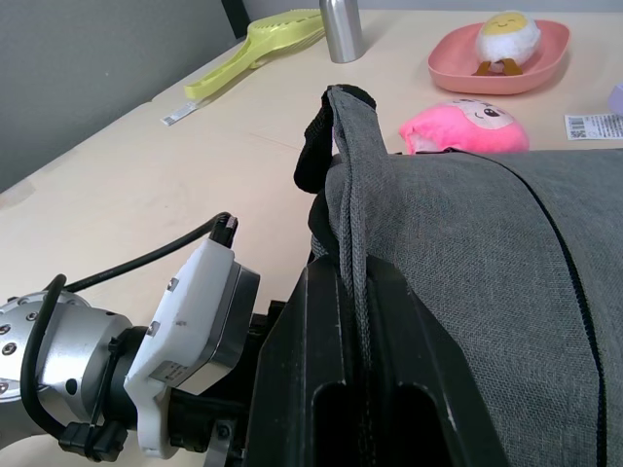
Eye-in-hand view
Work out how far the small egg-shaped toy at column 506, row 36 is from the camera's viewpoint. Tell me briefly. Approximately 17.0 inches.
What's the range from the camera to the pink plush toy at column 466, row 125? Tell me briefly. Roughly 12.8 inches from the viewpoint.
Which has the lower depth value, the spot at column 164, row 198 or the spot at column 86, row 450? Answer in a sentence. It looks like the spot at column 86, row 450 is nearer.
The spot at column 593, row 247 vs the spot at column 18, row 188: is the first one farther from the camera? No
